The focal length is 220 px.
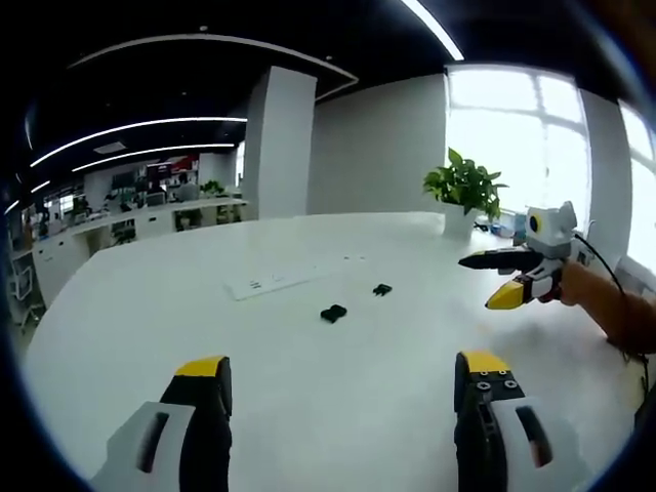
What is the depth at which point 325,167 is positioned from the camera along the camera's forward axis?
11.207 ft

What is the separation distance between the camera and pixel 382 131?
2504 mm

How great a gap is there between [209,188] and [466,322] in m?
5.335

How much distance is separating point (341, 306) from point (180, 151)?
618.0 centimetres

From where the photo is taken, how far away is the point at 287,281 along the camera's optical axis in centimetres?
33.9

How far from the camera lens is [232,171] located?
5043 mm

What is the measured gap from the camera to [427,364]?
17.9 centimetres

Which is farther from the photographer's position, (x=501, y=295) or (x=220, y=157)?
(x=220, y=157)

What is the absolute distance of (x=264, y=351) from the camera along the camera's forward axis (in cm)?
18.9

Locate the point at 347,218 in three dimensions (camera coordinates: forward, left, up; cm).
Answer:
(99.7, -4.6, 18.3)

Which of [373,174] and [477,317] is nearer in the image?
[477,317]

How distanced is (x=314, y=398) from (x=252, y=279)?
0.790 feet

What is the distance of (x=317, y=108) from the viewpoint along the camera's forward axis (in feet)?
10.722

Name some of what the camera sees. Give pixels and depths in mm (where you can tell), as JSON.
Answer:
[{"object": "white square pillar", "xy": [279, 144], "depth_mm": 2324}, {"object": "flat white strip", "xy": [277, 279], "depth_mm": 343}, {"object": "potted green plant", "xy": [463, 190], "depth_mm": 712}, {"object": "bright window", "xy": [513, 144]}, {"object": "large white table", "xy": [338, 410], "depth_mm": 133}]

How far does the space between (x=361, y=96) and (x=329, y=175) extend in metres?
1.415

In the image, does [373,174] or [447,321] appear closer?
[447,321]

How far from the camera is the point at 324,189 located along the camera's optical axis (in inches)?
139.40

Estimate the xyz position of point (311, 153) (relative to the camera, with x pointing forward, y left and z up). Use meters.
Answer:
(3.604, 0.489, 1.906)
